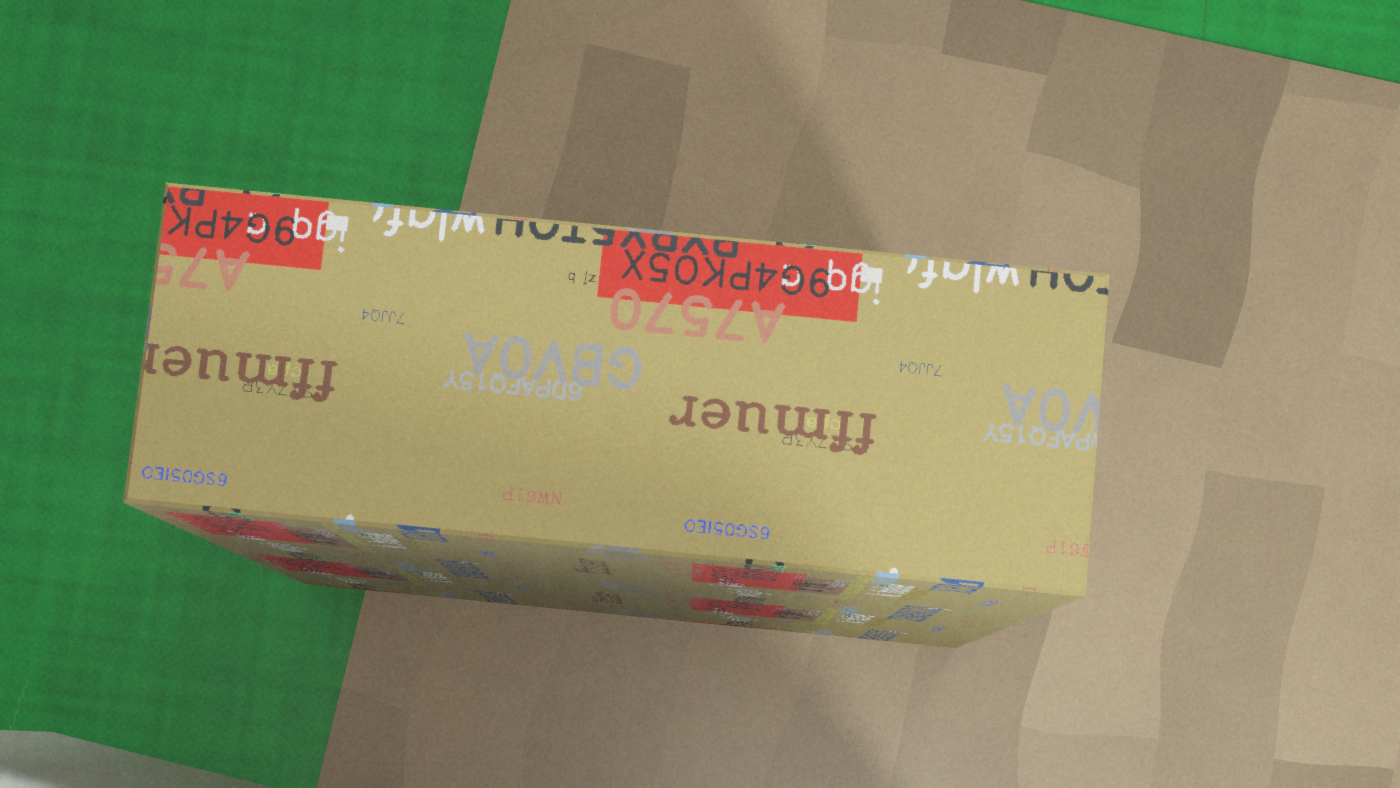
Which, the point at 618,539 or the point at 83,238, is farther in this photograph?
the point at 83,238

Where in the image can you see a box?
(620, 416)

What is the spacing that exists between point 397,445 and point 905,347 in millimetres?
92

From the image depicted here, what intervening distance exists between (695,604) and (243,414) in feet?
0.52

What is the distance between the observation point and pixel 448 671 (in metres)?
0.64

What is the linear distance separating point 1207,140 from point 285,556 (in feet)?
0.92

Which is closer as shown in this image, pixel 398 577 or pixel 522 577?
pixel 522 577

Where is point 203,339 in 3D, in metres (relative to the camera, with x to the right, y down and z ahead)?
(-0.089, -0.010, 0.440)

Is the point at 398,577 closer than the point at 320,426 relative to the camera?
No

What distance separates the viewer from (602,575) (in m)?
0.50

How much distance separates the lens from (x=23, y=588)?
25.43 inches

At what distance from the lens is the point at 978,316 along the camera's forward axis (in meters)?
0.44

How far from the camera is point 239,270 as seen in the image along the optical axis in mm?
442

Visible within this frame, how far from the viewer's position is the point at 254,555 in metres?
0.55

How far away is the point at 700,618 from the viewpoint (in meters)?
0.62

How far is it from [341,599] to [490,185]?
0.12 meters

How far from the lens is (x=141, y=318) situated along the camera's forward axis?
0.66 meters

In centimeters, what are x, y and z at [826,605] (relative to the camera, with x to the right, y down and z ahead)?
(2.7, 4.5, 52.6)
